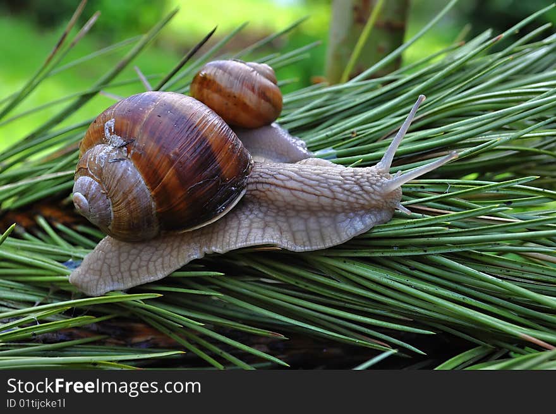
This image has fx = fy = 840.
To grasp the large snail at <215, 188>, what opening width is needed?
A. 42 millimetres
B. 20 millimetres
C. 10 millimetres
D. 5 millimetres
A
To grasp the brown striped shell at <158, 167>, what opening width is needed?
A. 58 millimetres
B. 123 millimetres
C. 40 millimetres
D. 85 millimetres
C
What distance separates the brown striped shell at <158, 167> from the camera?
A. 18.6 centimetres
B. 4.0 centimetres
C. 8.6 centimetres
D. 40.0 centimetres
A
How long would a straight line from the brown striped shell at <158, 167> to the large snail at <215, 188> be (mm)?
14 millimetres
